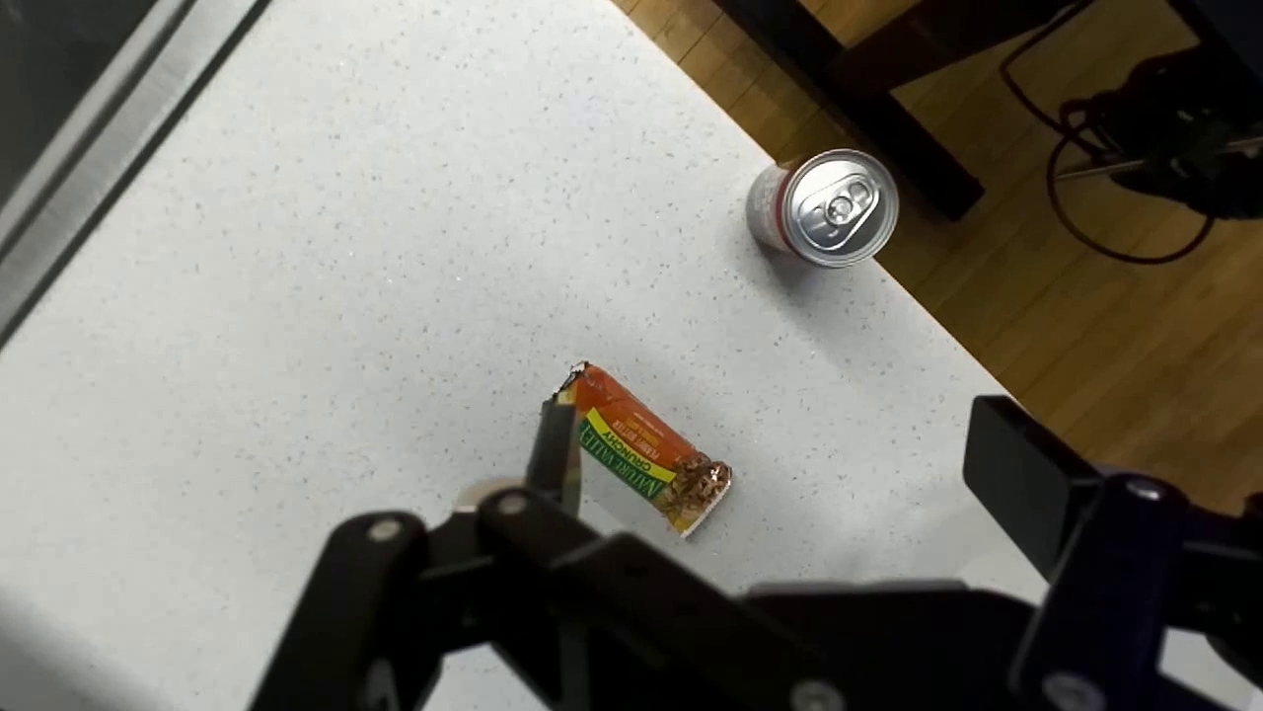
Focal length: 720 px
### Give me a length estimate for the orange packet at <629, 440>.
Roughly 12.1 centimetres.

